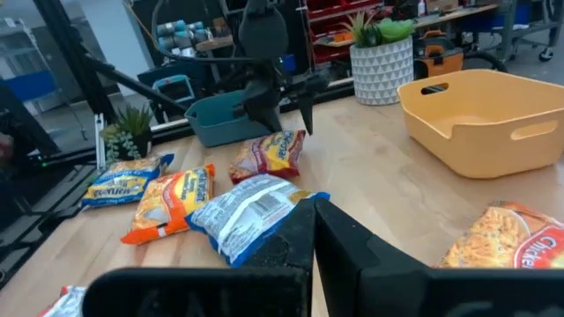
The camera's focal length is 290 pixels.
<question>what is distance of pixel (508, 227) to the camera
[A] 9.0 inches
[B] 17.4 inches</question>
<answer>[A] 9.0 inches</answer>
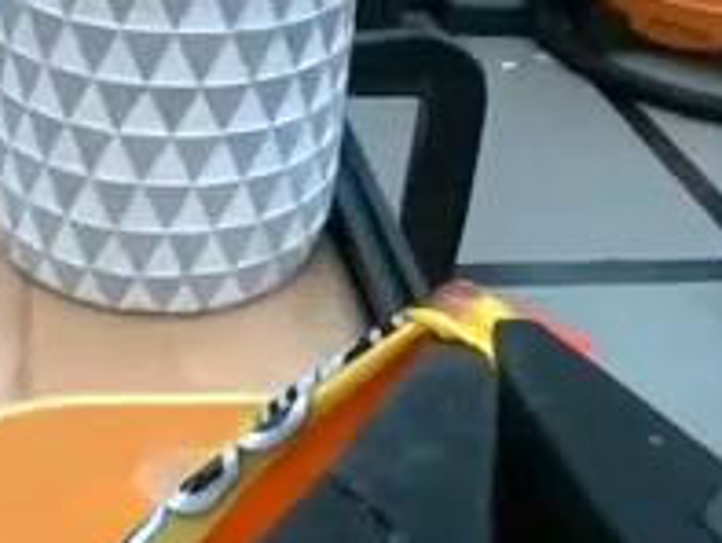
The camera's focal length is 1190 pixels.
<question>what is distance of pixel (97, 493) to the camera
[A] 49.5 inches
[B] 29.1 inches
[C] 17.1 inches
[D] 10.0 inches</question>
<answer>[D] 10.0 inches</answer>
